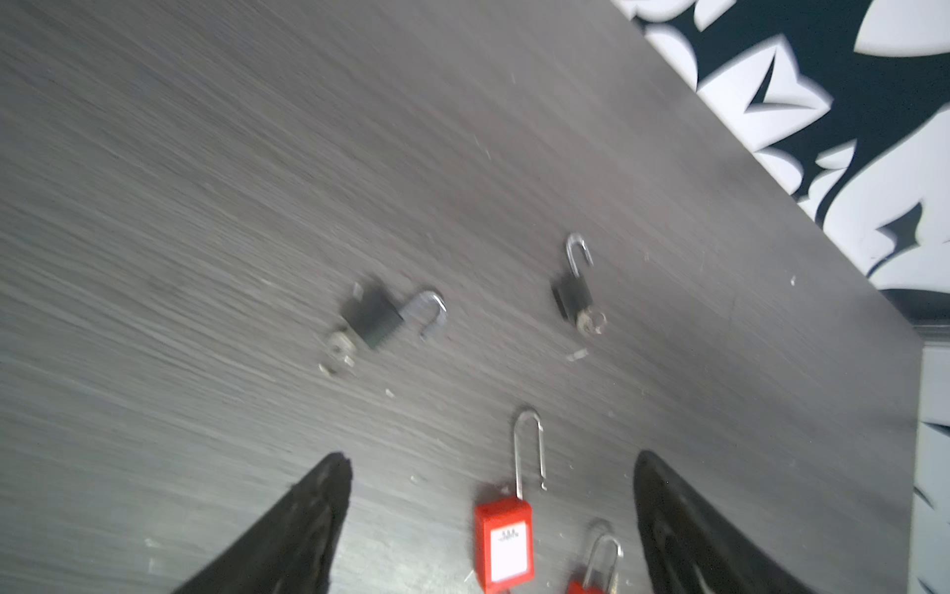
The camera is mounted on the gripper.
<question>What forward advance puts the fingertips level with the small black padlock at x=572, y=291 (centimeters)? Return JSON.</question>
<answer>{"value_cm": 19.0}</answer>
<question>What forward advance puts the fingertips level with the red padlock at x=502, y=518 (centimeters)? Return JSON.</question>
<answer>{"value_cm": 8.0}</answer>
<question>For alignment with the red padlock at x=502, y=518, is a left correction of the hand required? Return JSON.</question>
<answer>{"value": false}</answer>
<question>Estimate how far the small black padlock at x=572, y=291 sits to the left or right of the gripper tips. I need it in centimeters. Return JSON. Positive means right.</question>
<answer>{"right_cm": 7.6}</answer>
